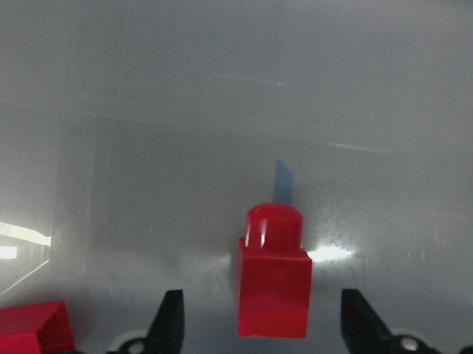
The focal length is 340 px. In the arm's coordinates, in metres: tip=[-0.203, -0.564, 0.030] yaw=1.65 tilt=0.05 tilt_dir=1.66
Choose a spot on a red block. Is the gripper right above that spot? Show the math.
Red block: pixel (275, 268)
Going straight down, the gripper lands at: (264, 300)
Gap right in the image: about 0.004 m
Gap up in the image: about 0.020 m
Image right, in the arm's axes = (cos(yaw), sin(yaw)) = (cos(1.65), sin(1.65)) = (-0.079, 0.997)
Image up, in the arm's axes = (-sin(yaw), cos(yaw)) = (-0.997, -0.079)
Move = gap right * image right + gap up * image up = 0.004 * (-0.079, 0.997) + 0.020 * (-0.997, -0.079) = (-0.020, 0.002) m
Goal = tip + move = (-0.203, -0.564) + (-0.020, 0.002) = (-0.223, -0.562) m
Length of the move = sqrt((-0.020)^2 + 0.002^2) = 0.02010 m
Lined up (within 0.02 m)? 0.02010 >= 0.02, so no
